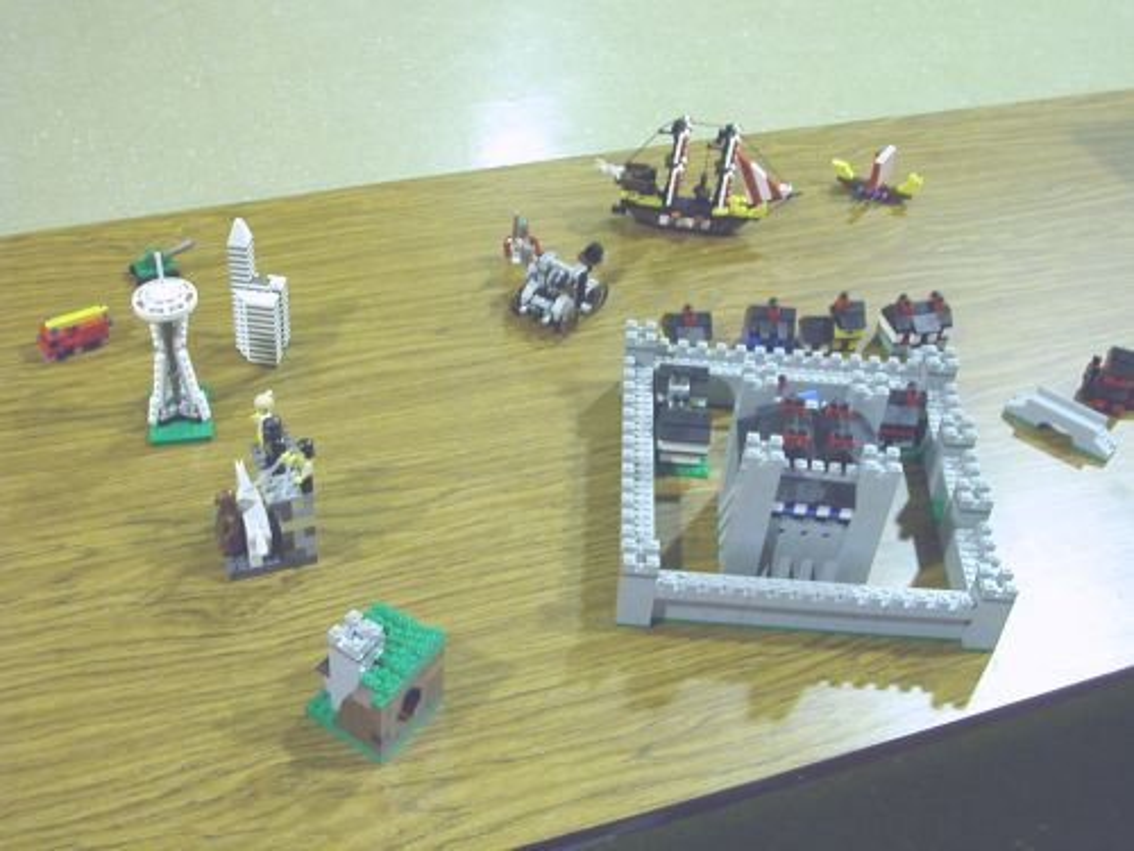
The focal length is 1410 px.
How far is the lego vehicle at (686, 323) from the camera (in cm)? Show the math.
Edge pixels: (659, 323), (712, 323)
Real size ~ 4.6 cm
Size in pixels = 712 - 659 = 53 px
Distance from the camera = focal length * real size / size in pixels = 1410 * 4.6 / 53 = 122.4 cm
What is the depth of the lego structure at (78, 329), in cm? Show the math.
Edge pixels: (37, 345), (111, 321)
Real size ~ 6.5 cm
Size in pixels = sqrt((111 - 37)**2 + (345 - 321)**2) = 78 px
Distance from the camera = focal length * real size / size in pixels = 1410 * 6.5 / 78 = 117.5 cm
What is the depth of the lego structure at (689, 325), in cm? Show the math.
Edge pixels: (659, 323), (712, 323)
Real size ~ 4.6 cm
Size in pixels = 712 - 659 = 53 px
Distance from the camera = focal length * real size / size in pixels = 1410 * 4.6 / 53 = 122.4 cm
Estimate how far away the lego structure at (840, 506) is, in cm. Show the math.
Edge pixels: (620, 493), (991, 493)
Real size ~ 28.3 cm
Size in pixels = 991 - 620 = 371 px
Distance from the camera = focal length * real size / size in pixels = 1410 * 28.3 / 371 = 107.6 cm
